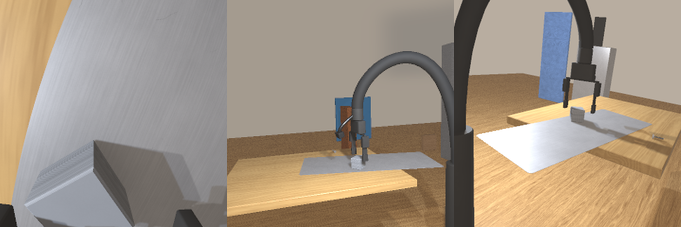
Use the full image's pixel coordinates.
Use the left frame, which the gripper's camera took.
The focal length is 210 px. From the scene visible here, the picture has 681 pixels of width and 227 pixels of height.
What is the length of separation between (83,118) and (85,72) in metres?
0.031

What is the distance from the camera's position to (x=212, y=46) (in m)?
0.143

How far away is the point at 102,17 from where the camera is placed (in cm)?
13.3

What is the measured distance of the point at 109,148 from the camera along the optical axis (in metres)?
0.150

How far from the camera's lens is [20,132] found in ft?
0.468

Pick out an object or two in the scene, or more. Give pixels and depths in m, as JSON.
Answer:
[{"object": "cube", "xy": [80, 199], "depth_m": 0.105}]

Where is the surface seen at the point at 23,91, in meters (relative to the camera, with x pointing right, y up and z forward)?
(-0.062, 0.016, 0.138)

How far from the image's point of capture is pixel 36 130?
143 mm

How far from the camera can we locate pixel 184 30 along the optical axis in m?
0.139

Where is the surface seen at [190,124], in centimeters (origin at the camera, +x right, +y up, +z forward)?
(5.7, -0.7, 15.2)

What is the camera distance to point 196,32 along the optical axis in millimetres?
140

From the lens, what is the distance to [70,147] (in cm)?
14.7
